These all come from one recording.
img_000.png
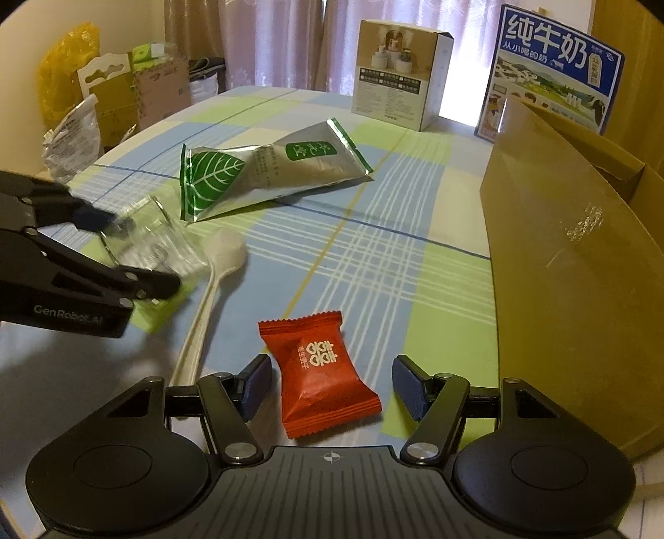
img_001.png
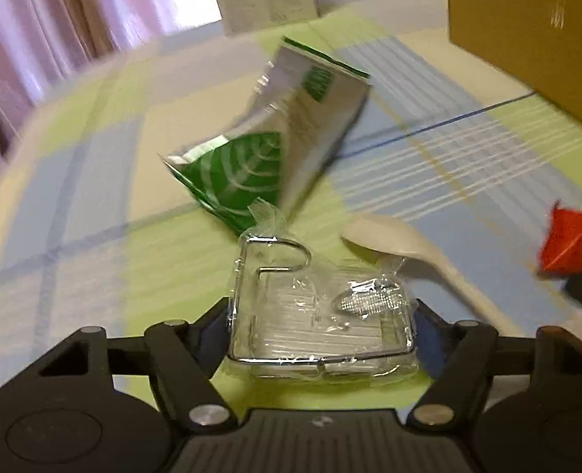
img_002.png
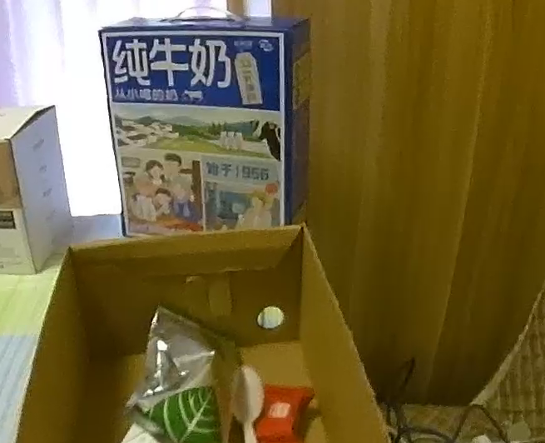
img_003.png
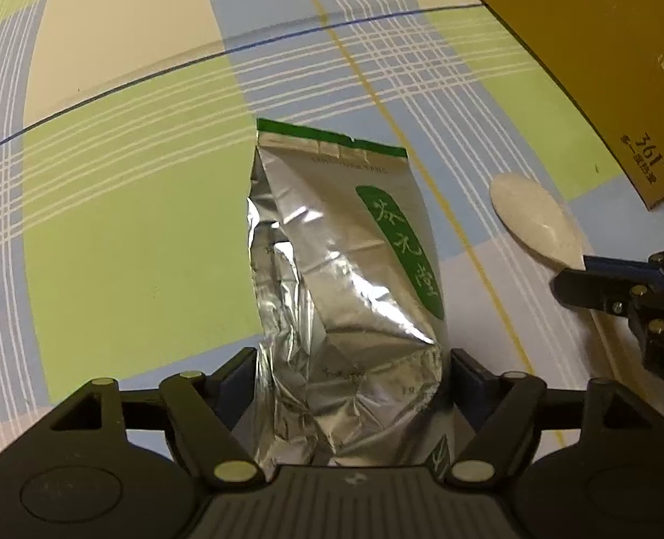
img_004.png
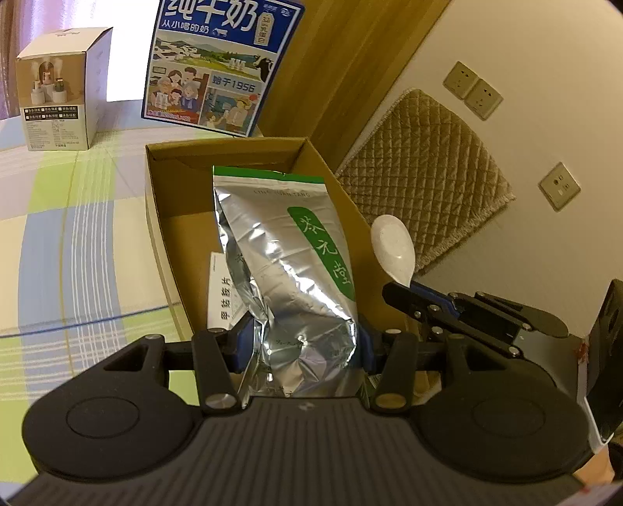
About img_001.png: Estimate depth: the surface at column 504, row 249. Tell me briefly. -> Roughly 0.185 metres.
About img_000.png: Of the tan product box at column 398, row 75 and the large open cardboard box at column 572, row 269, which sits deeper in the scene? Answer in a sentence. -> The more distant is the tan product box.
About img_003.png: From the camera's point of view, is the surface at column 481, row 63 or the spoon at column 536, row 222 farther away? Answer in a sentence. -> That would be the surface at column 481, row 63.
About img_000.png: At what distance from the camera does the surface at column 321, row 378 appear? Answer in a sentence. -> It's roughly 0.128 metres from the lens.
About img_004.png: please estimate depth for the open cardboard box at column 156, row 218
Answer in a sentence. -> The camera is 0.222 metres from the open cardboard box at column 156, row 218.
